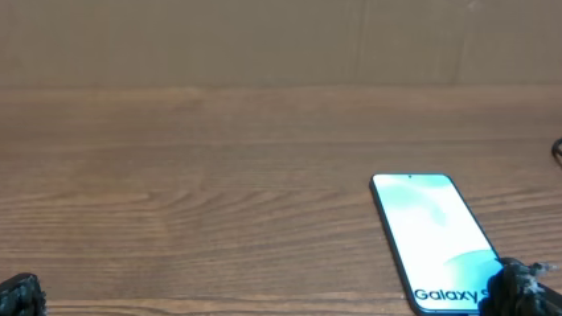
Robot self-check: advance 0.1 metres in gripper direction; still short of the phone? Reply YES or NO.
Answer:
YES
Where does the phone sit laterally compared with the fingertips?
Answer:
0.144 metres to the right
